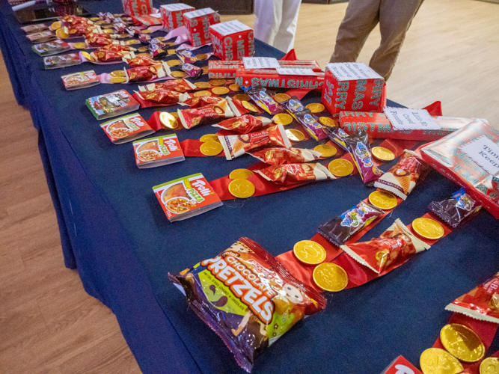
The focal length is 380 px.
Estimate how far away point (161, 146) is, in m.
0.472
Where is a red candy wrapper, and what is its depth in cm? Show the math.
Position in the image: (387, 248)
Endpoints: (351, 257), (421, 240)
Size in the image = √((421 - 351)² + (257 - 240)²) = 72 px
Actual size ≈ 6.9 cm
Distance = focal length · actual size / size in the image = 380 · 6.9 / 72 = 36.4 cm
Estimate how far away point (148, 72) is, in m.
0.626
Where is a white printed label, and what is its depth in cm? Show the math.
Position in the image: (351, 71)
Endpoints: (325, 67), (382, 77)
Size in the image = √((382 - 325)² + (77 - 67)²) = 58 px
Actual size ≈ 8.3 cm
Distance = focal length · actual size / size in the image = 380 · 8.3 / 58 = 54.4 cm
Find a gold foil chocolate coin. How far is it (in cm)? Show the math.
Position in the image: (462, 342)
Endpoints: (442, 328), (482, 357)
Size in the image = √((482 - 442)² + (357 - 328)²) = 49 px
Actual size ≈ 4.1 cm
Distance = focal length · actual size / size in the image = 380 · 4.1 / 49 = 31.8 cm
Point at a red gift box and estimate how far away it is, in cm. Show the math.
Position in the image: (352, 88)
Endpoints: (324, 83), (385, 97)
Size in the image = √((385 - 324)² + (97 - 83)²) = 63 px
Actual size ≈ 8.9 cm
Distance = focal length · actual size / size in the image = 380 · 8.9 / 63 = 53.7 cm
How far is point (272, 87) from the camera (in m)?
0.609
